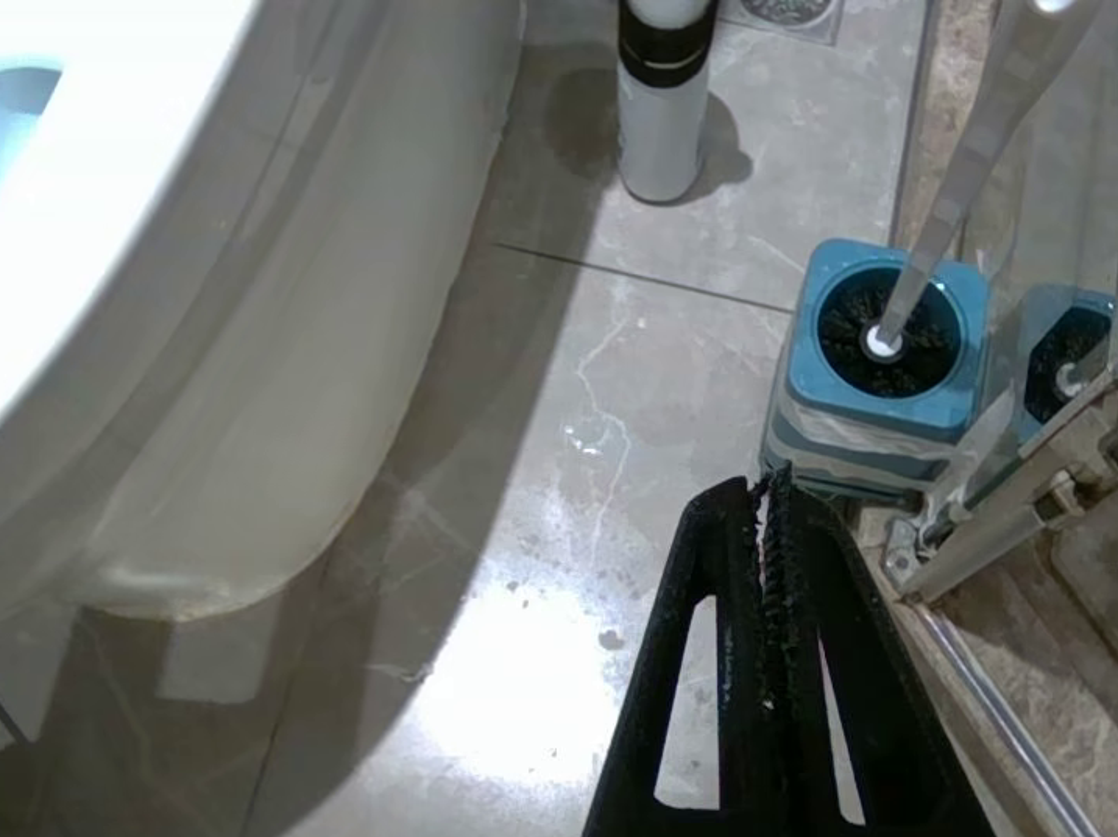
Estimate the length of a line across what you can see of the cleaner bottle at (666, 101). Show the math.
Actual span ~ 5.5 cm
Opposite edges: (618, 101), (707, 101)
Apparent span = 707 - 618 = 89 px
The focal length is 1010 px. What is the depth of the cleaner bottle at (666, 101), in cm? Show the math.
Distance from the camera = focal length * actual span / apparent span = 1010 * 5.5 / 89 = 62.4 cm
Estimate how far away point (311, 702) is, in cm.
62.4
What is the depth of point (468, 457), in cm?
66.3
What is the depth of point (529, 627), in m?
0.635
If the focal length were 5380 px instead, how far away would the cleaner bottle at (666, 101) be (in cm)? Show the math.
Distance from the camera = focal length * actual span / apparent span = 5380 * 5.5 / 89 = 332.5 cm
